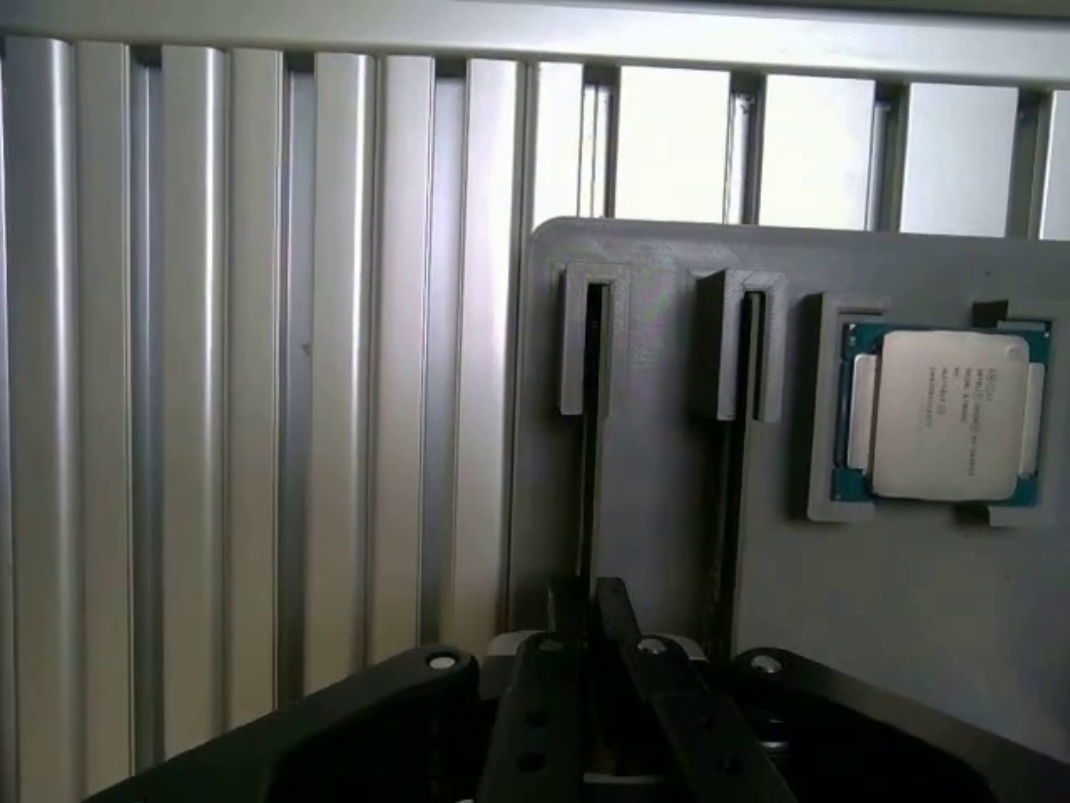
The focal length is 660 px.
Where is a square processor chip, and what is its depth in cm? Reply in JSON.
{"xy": [943, 412], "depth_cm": 16.2}
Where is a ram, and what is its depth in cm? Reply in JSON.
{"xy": [589, 487], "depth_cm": 16.9}
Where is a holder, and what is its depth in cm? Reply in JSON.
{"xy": [651, 552], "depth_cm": 17.7}
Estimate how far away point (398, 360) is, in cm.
18.1
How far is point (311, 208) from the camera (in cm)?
17.9
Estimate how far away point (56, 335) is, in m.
0.178
